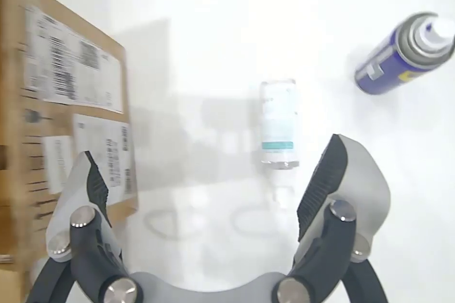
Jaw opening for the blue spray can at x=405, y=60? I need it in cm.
around 4.0 centimeters

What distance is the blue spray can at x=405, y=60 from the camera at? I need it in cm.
around 16.9 centimeters

